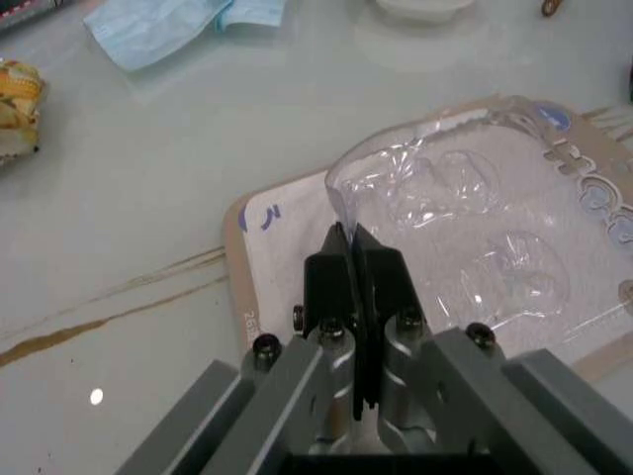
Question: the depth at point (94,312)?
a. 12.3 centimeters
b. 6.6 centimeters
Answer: a. 12.3 centimeters

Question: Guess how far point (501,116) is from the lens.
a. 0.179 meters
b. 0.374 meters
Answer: a. 0.179 meters

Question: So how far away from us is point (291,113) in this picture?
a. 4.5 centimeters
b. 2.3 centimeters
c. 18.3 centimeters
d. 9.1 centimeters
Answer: c. 18.3 centimeters

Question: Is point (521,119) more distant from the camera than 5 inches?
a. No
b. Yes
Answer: b. Yes

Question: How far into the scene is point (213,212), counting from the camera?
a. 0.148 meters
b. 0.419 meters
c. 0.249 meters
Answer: a. 0.148 meters

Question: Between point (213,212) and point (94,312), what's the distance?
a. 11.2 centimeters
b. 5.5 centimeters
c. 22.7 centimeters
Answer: b. 5.5 centimeters

